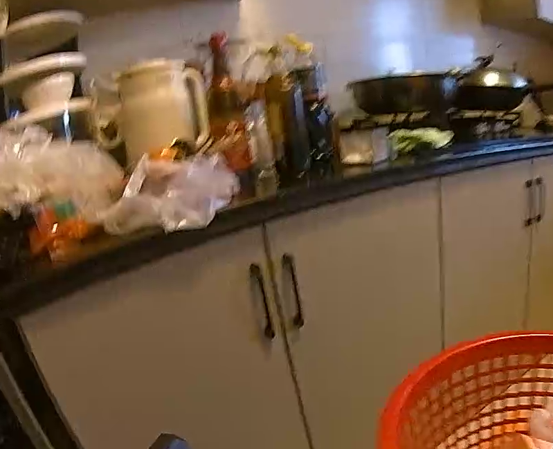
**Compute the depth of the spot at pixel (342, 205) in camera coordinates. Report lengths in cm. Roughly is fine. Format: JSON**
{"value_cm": 71}

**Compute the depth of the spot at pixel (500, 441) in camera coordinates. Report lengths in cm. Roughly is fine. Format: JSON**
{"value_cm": 26}

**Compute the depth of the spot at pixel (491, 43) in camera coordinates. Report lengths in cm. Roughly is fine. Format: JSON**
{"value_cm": 160}

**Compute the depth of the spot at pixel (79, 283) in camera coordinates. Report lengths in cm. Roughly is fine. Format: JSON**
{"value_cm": 53}

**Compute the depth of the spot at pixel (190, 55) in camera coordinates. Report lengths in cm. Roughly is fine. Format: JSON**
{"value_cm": 106}

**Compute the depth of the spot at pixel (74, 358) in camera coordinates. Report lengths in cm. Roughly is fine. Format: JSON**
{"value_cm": 53}

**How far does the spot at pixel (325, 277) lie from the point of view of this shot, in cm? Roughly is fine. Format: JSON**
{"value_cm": 71}

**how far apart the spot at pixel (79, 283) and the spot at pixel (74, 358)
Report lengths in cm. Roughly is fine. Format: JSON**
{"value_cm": 11}

